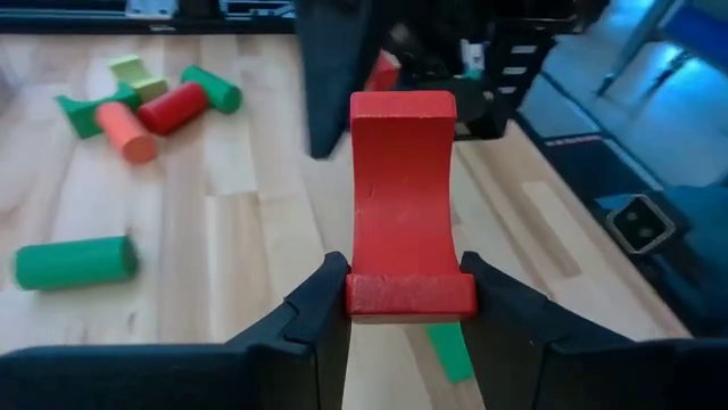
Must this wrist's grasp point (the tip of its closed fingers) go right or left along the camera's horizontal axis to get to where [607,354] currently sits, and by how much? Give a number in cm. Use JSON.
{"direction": "right", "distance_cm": 2.1}

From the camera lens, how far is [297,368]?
0.167 ft

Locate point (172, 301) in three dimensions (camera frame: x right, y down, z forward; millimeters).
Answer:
(-137, 65, 257)

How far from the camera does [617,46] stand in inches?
107.02

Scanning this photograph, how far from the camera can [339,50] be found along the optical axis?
142 mm

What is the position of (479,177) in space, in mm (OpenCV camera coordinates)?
(117, -33, 385)

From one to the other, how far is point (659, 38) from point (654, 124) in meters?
0.460

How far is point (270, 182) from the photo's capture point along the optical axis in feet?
1.117

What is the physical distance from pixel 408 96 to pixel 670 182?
218.8cm

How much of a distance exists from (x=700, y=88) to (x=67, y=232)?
3356 millimetres

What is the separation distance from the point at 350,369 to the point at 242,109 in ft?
0.966

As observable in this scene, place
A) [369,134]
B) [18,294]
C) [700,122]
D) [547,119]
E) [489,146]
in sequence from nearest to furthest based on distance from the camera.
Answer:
1. [369,134]
2. [18,294]
3. [489,146]
4. [547,119]
5. [700,122]

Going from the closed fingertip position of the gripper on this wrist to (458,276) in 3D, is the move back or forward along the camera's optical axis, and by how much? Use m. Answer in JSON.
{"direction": "back", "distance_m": 0.023}

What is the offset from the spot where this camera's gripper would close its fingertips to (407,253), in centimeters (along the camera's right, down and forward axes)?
(0.1, -0.7, -1.0)

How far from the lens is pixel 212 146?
1.182 feet

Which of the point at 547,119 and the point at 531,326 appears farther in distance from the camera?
the point at 547,119

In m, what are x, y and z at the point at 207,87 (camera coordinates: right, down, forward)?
(-0.165, -0.125, 0.378)

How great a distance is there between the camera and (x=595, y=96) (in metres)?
2.200

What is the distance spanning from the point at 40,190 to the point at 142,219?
90mm

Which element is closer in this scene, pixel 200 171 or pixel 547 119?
pixel 200 171

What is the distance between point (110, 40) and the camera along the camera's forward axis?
452mm

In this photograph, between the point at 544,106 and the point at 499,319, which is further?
the point at 544,106

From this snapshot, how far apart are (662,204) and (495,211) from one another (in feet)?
0.452

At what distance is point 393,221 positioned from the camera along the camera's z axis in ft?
0.348

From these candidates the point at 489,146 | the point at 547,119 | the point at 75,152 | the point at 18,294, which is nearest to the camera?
the point at 18,294

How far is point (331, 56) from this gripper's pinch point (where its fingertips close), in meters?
0.089

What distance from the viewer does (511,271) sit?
0.314m
